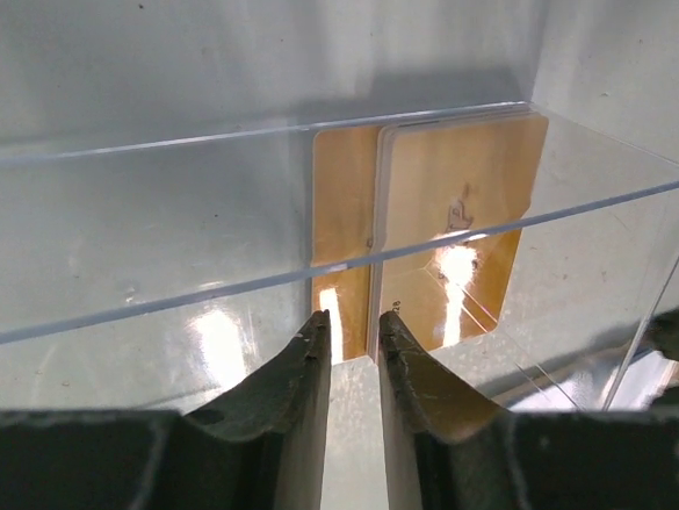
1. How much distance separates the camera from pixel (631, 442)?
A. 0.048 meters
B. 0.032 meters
B
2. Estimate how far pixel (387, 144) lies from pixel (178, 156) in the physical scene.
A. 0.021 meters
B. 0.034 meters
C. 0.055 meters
C
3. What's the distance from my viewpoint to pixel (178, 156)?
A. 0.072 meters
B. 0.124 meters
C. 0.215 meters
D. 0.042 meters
B
